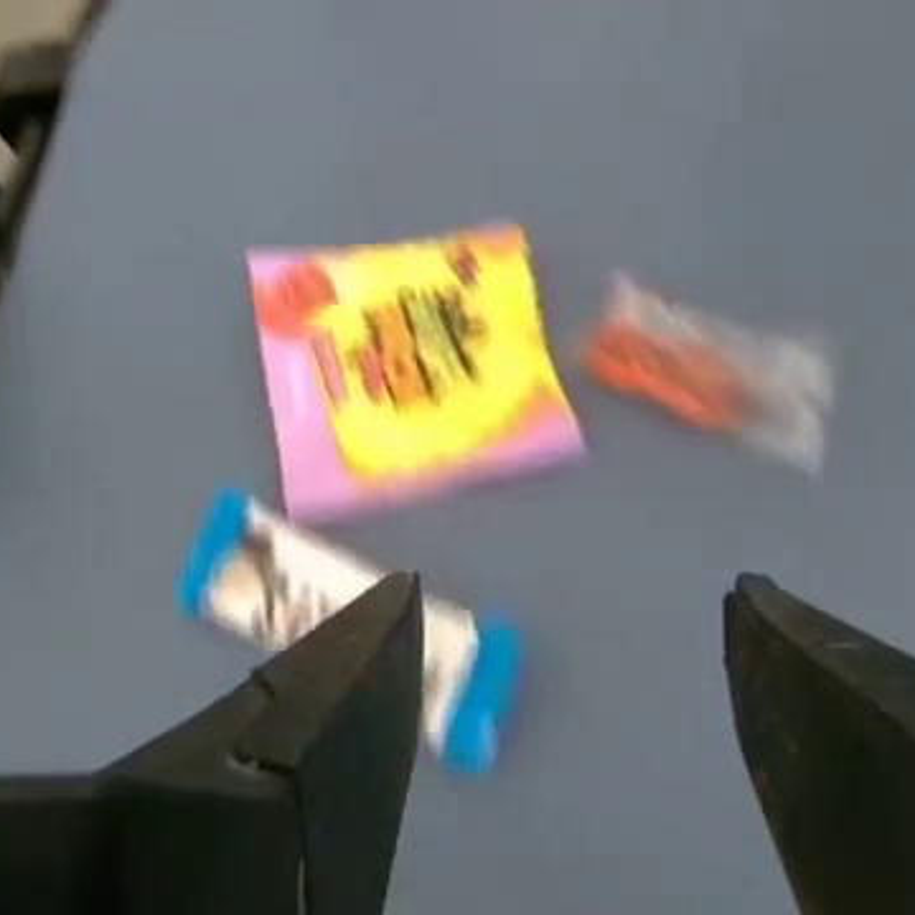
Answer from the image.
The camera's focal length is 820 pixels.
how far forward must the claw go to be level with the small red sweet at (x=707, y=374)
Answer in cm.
12.8 cm.
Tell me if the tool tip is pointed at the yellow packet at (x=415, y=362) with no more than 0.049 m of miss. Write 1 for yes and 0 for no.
1
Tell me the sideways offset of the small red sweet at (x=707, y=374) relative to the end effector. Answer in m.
0.046 m right.
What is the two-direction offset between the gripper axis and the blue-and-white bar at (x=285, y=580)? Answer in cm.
6.4 cm left and 4.2 cm down.
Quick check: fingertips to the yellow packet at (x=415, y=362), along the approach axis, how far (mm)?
127 mm.
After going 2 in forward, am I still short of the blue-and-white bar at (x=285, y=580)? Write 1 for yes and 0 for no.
1
